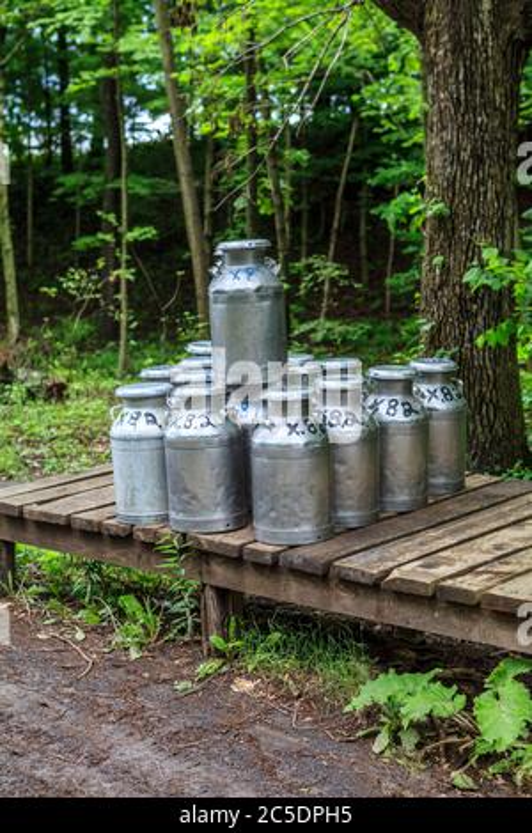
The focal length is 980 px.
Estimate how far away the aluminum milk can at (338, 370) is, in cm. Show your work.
Endpoints: (320, 368), (362, 368)
True size ~ 17.5 cm
Size in the image = 362 - 320 = 42 px
Distance from the camera = focal length * true size / size in the image = 980 * 17.5 / 42 = 408.3 cm
